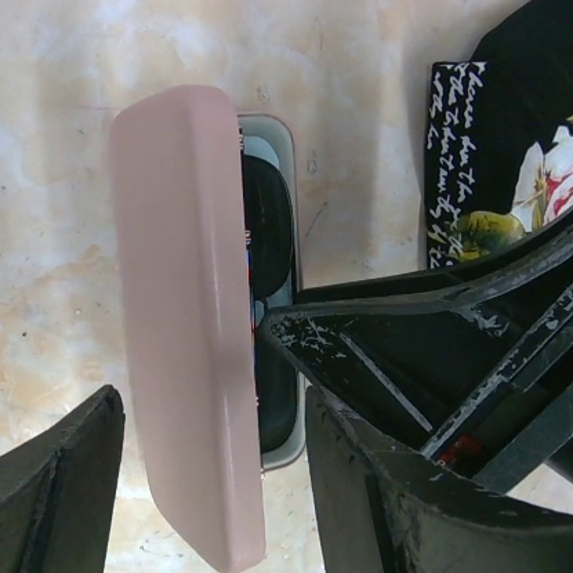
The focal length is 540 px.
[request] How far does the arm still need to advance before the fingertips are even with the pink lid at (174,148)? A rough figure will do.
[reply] 2 inches
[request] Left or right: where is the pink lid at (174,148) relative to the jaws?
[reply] left
